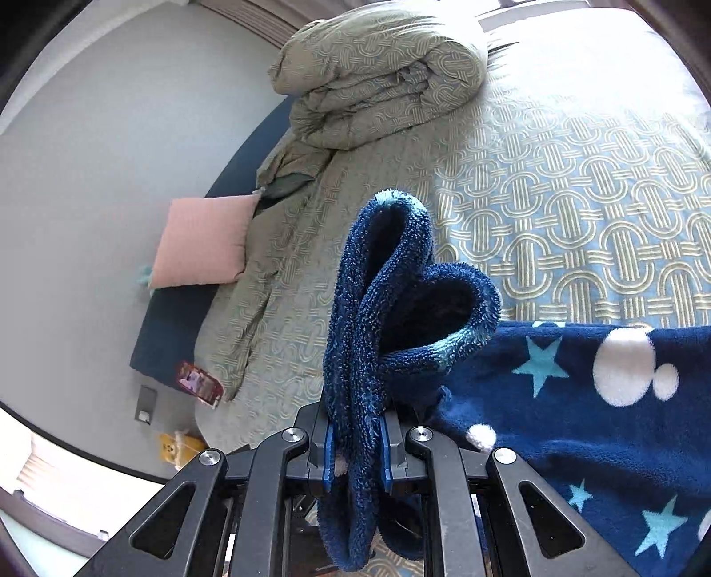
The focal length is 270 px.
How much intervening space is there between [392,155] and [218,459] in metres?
0.698

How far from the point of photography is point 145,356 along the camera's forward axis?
0.840 meters

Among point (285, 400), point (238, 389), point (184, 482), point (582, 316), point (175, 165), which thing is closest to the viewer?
point (184, 482)

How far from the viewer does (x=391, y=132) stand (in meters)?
0.640

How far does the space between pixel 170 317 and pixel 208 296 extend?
0.582 ft

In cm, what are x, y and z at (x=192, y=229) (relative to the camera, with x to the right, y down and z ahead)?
(-61.0, -31.2, 85.3)

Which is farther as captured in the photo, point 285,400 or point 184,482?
point 285,400

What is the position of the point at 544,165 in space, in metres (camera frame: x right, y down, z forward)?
(0.269, -0.213, 0.286)

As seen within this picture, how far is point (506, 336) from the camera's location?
0.717 ft

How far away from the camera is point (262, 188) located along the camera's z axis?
1.011m

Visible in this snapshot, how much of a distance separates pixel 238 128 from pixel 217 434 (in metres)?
1.448

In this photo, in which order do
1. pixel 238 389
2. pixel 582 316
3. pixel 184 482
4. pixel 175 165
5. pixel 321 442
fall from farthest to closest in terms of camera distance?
pixel 175 165 → pixel 238 389 → pixel 582 316 → pixel 321 442 → pixel 184 482

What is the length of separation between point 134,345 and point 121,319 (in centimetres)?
12.6

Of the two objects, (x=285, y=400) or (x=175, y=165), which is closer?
(x=285, y=400)

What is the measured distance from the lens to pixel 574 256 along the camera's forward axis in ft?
0.743

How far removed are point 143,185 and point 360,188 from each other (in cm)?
105.1

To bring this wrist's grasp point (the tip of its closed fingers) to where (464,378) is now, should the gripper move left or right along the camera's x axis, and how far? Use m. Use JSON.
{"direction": "right", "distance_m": 0.090}

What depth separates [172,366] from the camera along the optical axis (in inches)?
34.27

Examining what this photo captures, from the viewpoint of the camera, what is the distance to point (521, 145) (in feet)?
1.074

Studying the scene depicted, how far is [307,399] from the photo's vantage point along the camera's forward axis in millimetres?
451

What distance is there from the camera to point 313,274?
24.67 inches

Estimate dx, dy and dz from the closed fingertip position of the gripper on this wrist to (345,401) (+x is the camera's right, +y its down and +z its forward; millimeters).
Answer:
(-5, -7, -40)

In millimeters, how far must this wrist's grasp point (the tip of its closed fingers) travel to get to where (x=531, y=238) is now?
286

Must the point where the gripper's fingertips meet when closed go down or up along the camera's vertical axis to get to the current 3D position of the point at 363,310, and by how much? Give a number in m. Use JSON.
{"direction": "up", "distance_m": 0.037}

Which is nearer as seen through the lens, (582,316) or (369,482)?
(369,482)

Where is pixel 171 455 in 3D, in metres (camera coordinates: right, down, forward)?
(-0.844, 0.645, 0.917)

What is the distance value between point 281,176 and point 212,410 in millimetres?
870
